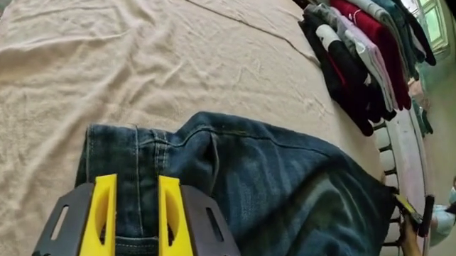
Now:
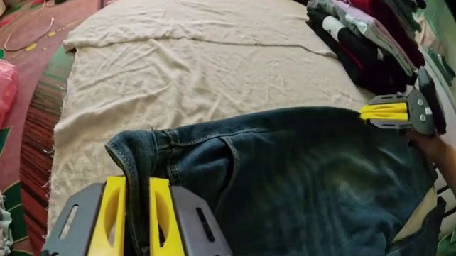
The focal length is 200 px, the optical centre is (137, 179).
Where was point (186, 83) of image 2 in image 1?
[146, 36]
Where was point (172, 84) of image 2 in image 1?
[129, 33]
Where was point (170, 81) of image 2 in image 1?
[128, 28]
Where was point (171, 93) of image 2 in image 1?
[125, 42]
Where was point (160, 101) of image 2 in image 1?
[109, 48]
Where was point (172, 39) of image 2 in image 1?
out of view
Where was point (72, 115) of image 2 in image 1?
out of view
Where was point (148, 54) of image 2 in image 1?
out of view
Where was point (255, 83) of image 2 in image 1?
[227, 58]
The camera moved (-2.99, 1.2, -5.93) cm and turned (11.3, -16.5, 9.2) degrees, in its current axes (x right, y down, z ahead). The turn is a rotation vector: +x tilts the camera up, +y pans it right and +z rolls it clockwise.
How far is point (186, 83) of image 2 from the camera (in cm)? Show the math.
Same point in image 1: (146, 36)
Lens distortion: too large to triangulate
Estimated depth ≈ 33.6 cm
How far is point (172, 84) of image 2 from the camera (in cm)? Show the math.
Same point in image 1: (129, 33)
Lens distortion: too large to triangulate
Estimated depth ≈ 33.8 cm
